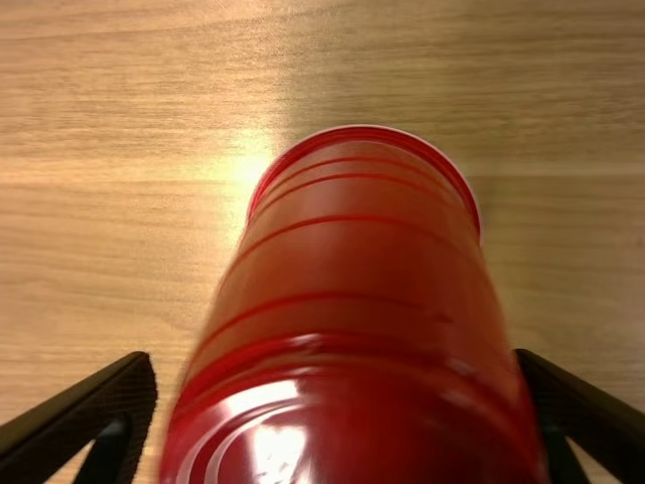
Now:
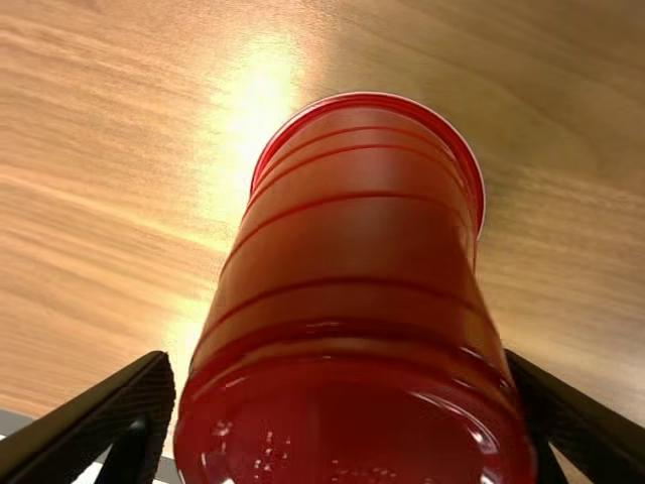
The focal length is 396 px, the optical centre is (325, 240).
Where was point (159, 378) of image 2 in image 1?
on the gripper
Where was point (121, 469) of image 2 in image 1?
on the gripper
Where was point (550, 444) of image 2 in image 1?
on the gripper
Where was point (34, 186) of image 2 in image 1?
out of view
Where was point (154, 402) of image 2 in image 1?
on the gripper
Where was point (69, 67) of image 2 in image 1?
out of view
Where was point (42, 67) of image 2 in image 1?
out of view
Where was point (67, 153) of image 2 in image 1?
out of view
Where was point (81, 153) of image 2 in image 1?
out of view
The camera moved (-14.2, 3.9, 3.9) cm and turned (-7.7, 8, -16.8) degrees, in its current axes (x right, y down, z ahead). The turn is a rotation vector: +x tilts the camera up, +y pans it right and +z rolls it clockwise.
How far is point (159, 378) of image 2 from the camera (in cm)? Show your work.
Match in image 1: it moves with the camera, so can't triangulate
Depth by eye ~ 8.7 cm
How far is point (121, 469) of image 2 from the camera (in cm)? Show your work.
Match in image 1: it moves with the camera, so can't triangulate
Depth by eye ~ 7.2 cm
